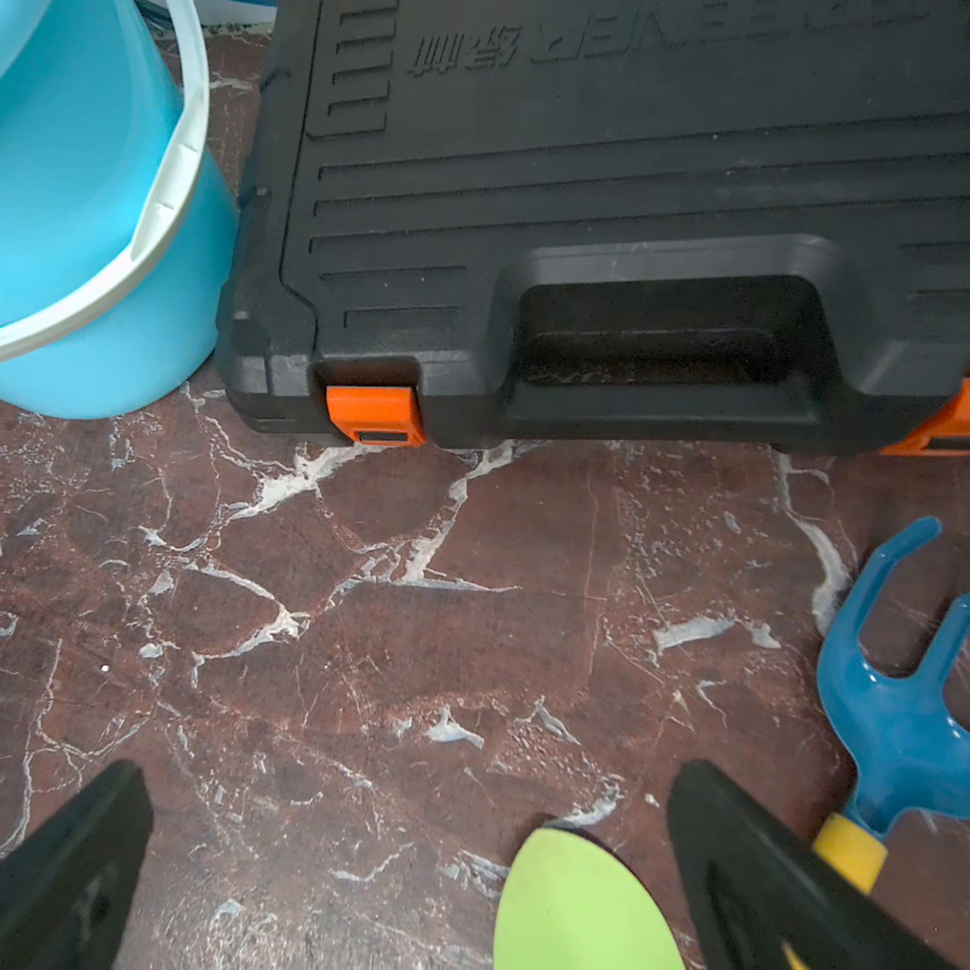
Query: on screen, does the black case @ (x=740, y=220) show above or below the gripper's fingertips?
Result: above
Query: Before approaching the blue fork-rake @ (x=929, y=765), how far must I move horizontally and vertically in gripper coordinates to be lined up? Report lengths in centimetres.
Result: 19.6cm to the right / 9.4cm down
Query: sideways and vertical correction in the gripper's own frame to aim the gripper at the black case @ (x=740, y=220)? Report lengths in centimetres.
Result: 12.1cm to the right / 7.7cm up
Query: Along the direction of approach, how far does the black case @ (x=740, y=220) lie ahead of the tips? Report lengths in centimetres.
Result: ~15.7cm
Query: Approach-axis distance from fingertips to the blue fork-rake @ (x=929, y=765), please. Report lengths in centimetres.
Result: ~7.7cm
